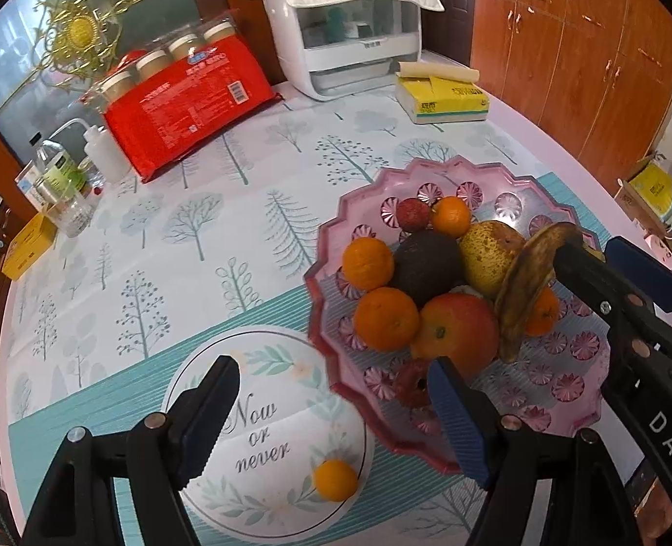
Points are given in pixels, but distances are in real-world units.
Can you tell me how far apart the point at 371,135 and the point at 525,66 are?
175.6cm

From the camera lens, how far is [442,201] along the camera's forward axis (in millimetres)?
255

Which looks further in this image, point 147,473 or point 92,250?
point 92,250

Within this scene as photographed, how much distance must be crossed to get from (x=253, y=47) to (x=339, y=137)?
0.312 meters

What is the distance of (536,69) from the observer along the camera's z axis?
117.1cm

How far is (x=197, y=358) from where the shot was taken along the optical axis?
265mm

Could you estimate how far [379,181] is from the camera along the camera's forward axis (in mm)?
264

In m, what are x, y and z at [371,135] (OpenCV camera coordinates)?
(0.054, -0.204, 0.411)

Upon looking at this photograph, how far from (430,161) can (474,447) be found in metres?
0.263

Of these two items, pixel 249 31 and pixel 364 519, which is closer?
pixel 364 519

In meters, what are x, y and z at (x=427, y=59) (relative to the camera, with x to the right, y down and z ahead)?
(0.886, -2.066, 2.253)

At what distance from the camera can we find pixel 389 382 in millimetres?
200

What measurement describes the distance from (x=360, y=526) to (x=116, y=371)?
0.301m

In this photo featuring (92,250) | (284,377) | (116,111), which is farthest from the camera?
(92,250)

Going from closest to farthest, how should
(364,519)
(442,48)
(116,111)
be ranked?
(364,519) → (116,111) → (442,48)

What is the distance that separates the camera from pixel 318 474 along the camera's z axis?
0.184 metres

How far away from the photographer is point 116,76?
305 millimetres

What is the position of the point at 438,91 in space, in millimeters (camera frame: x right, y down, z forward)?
(158, -279, 379)

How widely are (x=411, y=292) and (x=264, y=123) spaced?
410 millimetres

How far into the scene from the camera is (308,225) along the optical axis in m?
0.334

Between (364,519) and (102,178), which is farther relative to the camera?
(102,178)

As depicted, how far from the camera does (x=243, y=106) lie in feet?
1.485

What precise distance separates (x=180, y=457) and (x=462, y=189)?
30.4 centimetres
